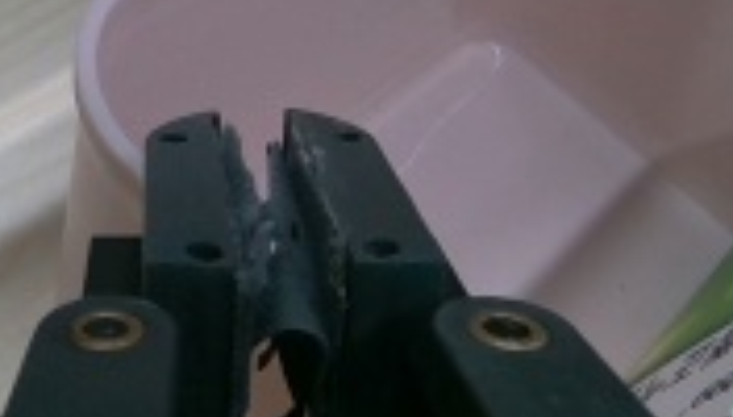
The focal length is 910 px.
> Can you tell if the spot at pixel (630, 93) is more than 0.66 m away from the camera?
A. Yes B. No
B.
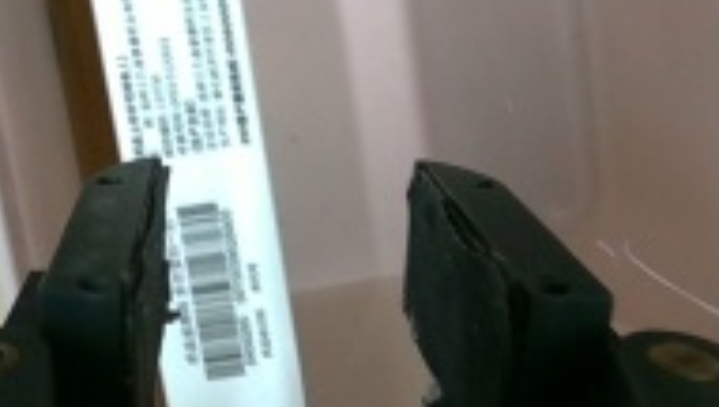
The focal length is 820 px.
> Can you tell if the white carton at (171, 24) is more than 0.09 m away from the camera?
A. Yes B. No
A.
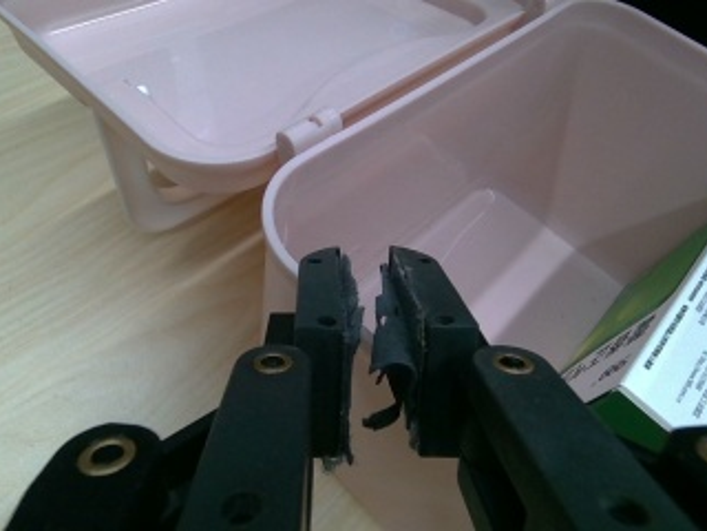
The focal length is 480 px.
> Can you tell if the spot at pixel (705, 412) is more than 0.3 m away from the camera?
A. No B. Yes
A.
